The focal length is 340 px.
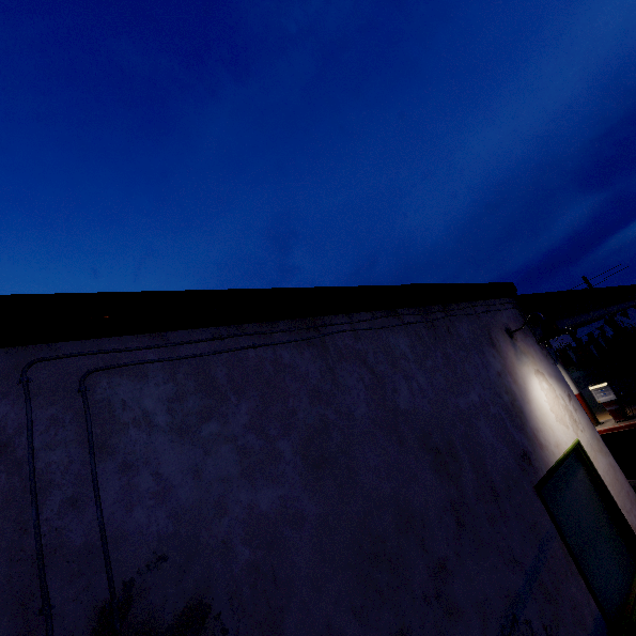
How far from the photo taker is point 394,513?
2.59 m

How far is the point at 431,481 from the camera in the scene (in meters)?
2.95

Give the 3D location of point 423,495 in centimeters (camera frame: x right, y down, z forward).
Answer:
(87, 146, 283)

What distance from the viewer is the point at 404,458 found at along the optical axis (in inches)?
114

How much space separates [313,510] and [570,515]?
3.57 m

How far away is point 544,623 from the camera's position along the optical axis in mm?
2929

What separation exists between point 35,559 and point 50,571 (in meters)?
0.08

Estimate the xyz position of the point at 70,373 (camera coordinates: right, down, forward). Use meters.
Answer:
(-1.34, 0.30, 1.81)

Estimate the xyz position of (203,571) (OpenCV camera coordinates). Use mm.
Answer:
(-591, 1310, 1747)

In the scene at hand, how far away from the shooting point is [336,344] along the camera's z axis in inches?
121

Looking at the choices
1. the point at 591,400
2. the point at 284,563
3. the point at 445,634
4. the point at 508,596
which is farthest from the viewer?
the point at 591,400

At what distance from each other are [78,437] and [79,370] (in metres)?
0.36

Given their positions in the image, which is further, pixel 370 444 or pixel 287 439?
pixel 370 444

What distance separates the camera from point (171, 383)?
2.09m

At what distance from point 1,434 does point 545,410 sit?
5659mm

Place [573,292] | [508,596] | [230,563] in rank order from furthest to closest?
[573,292]
[508,596]
[230,563]

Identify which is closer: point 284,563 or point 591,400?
point 284,563

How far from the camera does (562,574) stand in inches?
132

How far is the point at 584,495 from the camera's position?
4405 millimetres

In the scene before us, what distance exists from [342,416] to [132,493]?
153 centimetres

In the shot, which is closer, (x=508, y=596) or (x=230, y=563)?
(x=230, y=563)

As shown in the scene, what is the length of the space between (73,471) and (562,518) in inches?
188

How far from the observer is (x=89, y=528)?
61.8 inches
